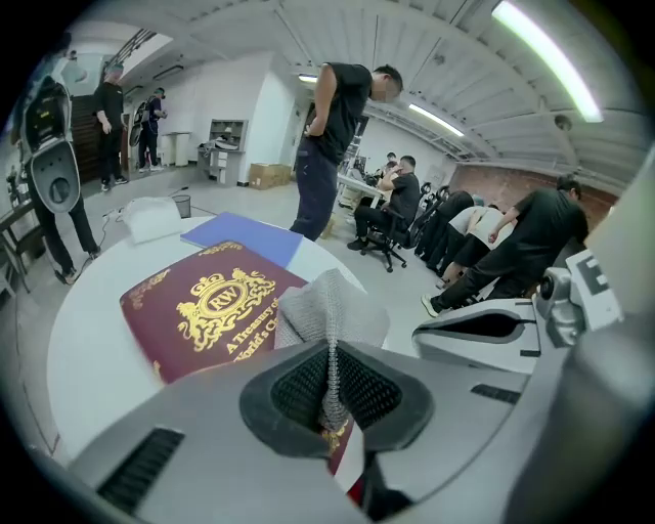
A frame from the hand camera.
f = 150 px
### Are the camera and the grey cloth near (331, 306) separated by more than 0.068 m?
yes

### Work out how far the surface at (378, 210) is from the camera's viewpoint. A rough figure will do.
roughly 1.6 m

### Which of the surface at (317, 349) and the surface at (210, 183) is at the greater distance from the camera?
the surface at (210, 183)

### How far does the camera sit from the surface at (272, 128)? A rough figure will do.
roughly 2.5 m

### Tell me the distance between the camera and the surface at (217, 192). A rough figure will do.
roughly 2.1 m

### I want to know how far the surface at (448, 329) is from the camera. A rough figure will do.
roughly 0.1 m

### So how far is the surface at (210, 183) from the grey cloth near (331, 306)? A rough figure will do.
roughly 3.6 m

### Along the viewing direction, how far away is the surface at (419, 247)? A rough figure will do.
roughly 2.4 m

